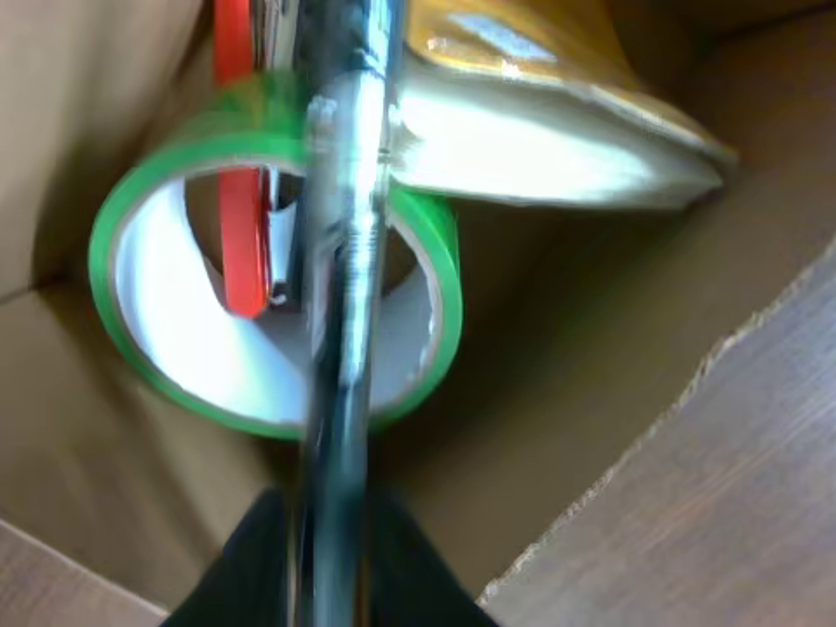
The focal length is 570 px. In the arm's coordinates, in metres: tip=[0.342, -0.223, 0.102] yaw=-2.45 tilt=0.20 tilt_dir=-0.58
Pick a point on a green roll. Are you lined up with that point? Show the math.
Green roll: at (220, 359)
Spot straight below the gripper: (331, 515)
Gap right in the image ≈ -0.038 m
Gap up in the image ≈ 0.000 m
Image right, in the arm's axes = (cos(yaw), sin(yaw)) = (cos(-2.45), sin(-2.45)) = (-0.770, -0.638)
Image up, in the arm's axes = (-sin(yaw), cos(yaw)) = (0.638, -0.770)
Move = gap right × image right + gap up × image up = -0.038 × (-0.770, -0.638) + 0.000 × (0.638, -0.770) = (0.029, 0.024) m
Target = tip + move = (0.342, -0.223) + (0.029, 0.024) = (0.371, -0.199) m
Length of the move = √(0.029² + 0.024²) = 0.038 m
Lined up (within 0.02 m)? 0.038 ≥ 0.02, so no
